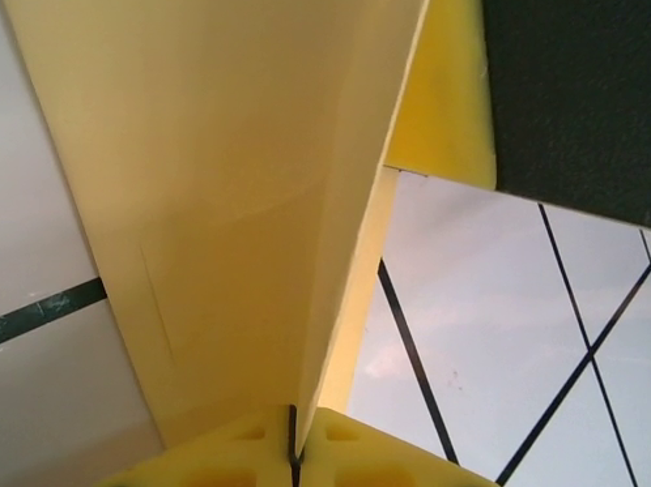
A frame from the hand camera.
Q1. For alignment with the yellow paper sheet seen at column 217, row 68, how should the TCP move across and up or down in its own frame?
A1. left: 0.7 inches / up: 2.3 inches

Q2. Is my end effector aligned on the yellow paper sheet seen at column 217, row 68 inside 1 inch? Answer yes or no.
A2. no

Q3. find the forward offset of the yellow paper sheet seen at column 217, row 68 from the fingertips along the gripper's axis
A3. 1.8 inches

